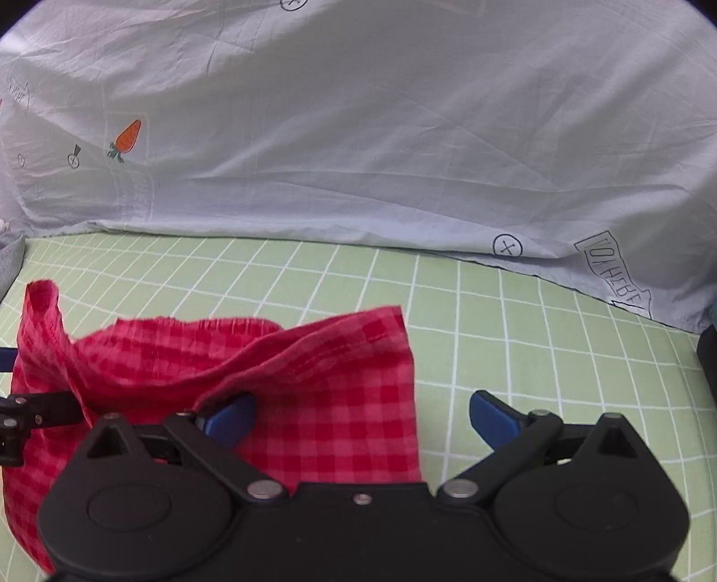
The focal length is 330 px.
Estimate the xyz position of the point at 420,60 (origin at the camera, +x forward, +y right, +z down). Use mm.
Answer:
(209, 43, -200)

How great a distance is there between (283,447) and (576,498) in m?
0.11

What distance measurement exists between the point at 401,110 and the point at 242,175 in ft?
0.59

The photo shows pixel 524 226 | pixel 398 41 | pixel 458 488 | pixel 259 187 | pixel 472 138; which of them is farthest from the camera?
pixel 259 187

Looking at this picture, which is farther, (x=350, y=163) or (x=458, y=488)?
(x=350, y=163)

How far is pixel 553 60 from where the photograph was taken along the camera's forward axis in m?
0.17

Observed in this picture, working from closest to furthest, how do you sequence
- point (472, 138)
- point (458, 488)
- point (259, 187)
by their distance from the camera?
point (458, 488) → point (472, 138) → point (259, 187)

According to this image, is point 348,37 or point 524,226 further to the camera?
point 524,226

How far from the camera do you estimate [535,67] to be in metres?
0.18

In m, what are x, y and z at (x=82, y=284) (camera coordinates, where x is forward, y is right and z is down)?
(0.284, -0.331, -0.029)

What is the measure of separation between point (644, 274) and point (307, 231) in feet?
1.13

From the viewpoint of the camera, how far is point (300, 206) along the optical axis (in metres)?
0.33

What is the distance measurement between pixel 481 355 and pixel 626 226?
0.18 meters

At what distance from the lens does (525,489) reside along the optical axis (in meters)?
0.05

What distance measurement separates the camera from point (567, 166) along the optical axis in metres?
0.22

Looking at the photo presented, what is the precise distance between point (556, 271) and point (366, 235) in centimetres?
18.6

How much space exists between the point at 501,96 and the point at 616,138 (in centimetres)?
10.1

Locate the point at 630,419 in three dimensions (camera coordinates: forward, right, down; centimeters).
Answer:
(17.3, 18.9, 7.8)

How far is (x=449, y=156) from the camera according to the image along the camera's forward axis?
262 millimetres

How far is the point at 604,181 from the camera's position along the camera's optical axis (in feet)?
0.69

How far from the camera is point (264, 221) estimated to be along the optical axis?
0.33 meters

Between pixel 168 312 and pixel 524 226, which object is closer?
pixel 168 312

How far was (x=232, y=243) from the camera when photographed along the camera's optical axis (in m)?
0.33
